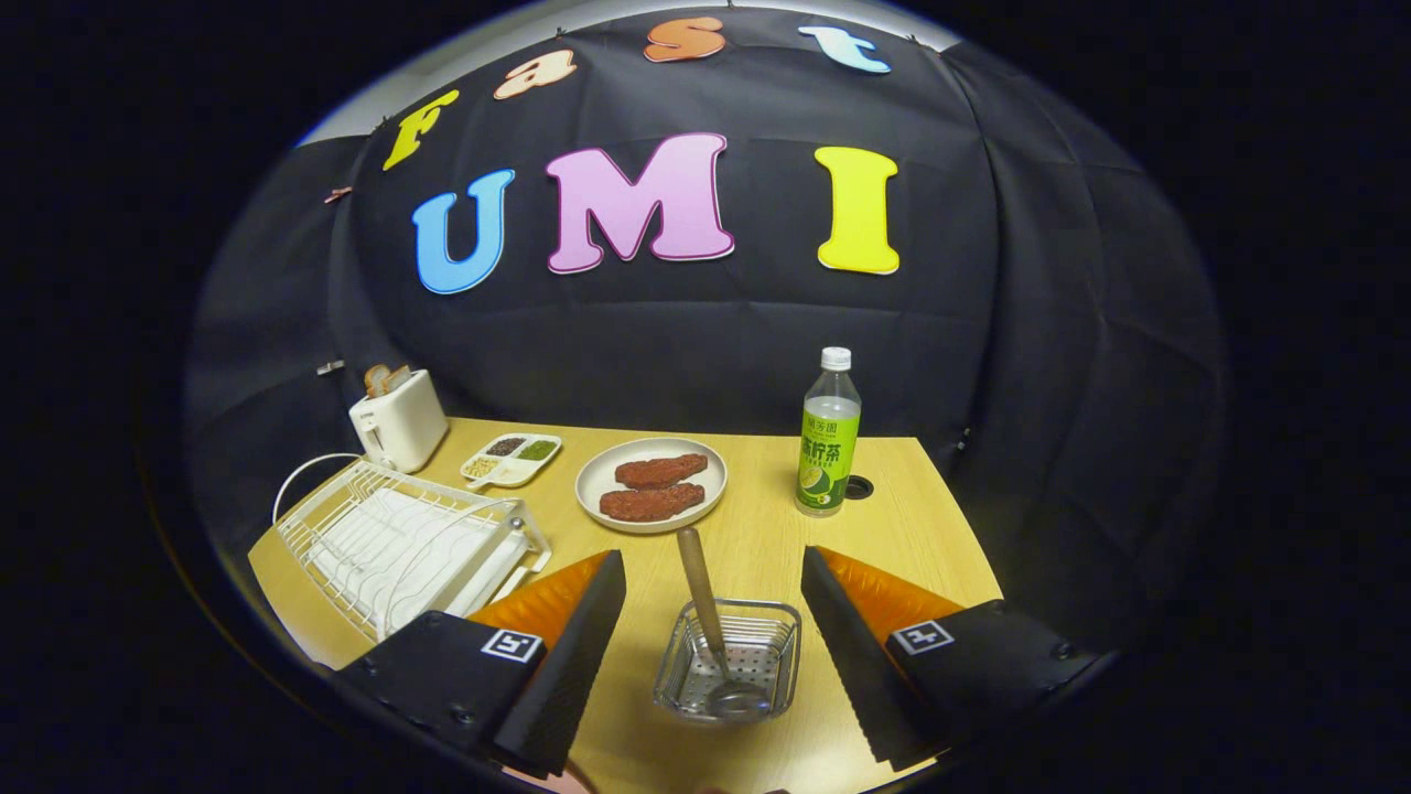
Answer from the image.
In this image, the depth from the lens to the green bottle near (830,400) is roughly 13 inches.
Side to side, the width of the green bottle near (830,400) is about 2 inches.
